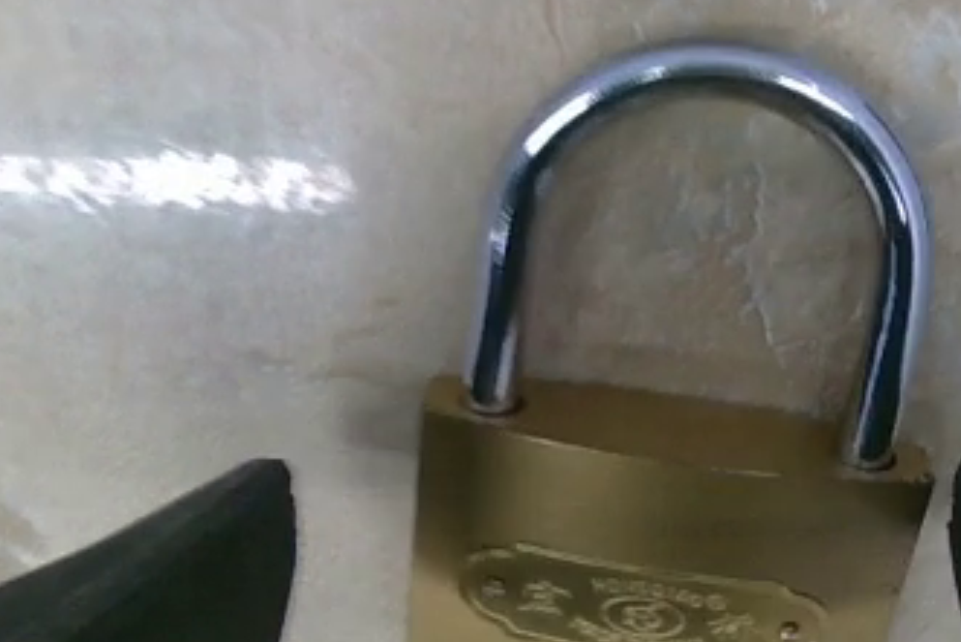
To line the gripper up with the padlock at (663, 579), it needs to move 0.5 centimetres to the right.
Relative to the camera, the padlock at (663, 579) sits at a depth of 15.0 centimetres.
